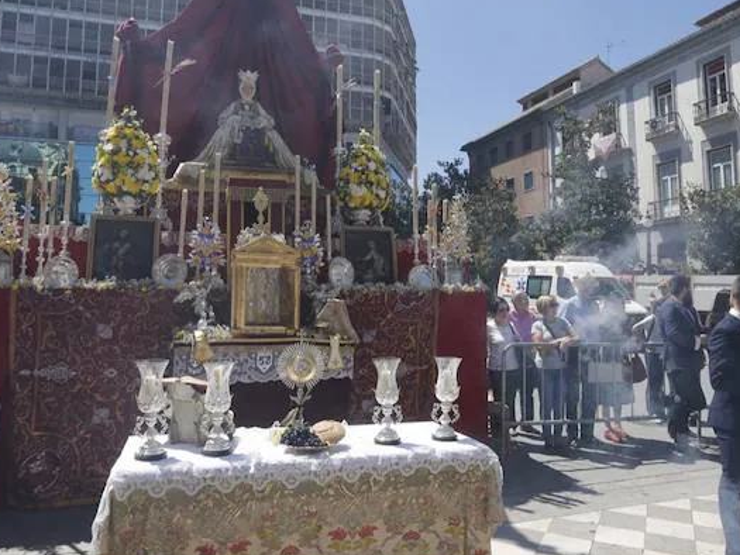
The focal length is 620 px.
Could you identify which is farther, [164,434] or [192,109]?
[192,109]

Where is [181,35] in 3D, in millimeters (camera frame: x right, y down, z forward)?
(-2260, -2905, 7440)

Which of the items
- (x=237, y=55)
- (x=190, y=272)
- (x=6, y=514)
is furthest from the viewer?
(x=237, y=55)

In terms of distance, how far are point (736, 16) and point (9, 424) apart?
27.2 meters

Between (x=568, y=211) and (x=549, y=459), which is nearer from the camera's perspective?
(x=549, y=459)

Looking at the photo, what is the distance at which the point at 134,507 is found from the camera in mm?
2963

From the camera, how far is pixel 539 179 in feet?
118

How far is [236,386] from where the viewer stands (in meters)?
6.00

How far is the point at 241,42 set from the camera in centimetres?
763

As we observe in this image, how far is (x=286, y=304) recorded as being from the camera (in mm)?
5803

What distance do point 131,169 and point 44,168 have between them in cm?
74

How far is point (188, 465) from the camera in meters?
3.07

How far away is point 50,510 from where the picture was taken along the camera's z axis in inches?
213

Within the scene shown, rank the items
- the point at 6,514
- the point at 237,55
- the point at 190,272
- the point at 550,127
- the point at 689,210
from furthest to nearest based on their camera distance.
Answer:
the point at 550,127 > the point at 689,210 > the point at 237,55 > the point at 190,272 > the point at 6,514

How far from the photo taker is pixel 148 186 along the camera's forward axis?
6.11 metres

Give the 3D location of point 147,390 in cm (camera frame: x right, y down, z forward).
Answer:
(-116, 59, 333)

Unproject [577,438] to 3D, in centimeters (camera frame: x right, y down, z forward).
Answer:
(256, 198, 774)

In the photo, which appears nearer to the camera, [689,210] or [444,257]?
[444,257]

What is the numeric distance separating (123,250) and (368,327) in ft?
8.03

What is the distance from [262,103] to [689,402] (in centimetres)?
622

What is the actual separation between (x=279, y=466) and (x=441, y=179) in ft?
99.6

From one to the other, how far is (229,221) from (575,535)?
4467mm

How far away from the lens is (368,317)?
20.6 feet
